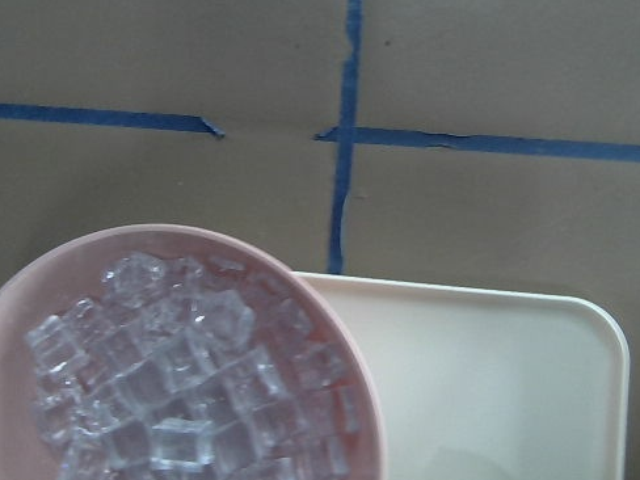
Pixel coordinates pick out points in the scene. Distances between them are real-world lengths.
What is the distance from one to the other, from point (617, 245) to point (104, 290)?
290 mm

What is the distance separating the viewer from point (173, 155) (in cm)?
37.7

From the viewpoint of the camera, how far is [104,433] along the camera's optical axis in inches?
12.57

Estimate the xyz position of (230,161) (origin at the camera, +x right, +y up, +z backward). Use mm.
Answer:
(-56, 49, -374)

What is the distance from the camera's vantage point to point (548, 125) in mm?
362

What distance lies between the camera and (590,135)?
1.181ft

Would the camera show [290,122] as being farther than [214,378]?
Yes

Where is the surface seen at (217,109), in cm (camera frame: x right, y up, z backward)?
(-6.4, 8.2, -37.5)

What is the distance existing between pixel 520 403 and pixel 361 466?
0.365 feet

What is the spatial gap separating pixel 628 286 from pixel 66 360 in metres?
0.317

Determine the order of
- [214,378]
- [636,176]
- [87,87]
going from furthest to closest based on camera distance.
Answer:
[87,87], [636,176], [214,378]

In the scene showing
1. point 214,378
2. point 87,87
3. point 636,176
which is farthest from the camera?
point 87,87

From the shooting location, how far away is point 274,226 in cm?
37.2

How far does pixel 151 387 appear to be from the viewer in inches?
12.41

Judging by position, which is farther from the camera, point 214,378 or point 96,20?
point 96,20

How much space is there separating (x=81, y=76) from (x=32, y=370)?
18.4cm

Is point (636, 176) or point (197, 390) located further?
point (636, 176)

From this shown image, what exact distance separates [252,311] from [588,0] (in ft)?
0.888

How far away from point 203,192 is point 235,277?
87 mm

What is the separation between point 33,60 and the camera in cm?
38.3

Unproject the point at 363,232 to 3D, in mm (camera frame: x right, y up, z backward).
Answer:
(27, 4, -368)

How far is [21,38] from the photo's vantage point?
0.384 meters

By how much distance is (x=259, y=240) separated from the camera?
37.2cm
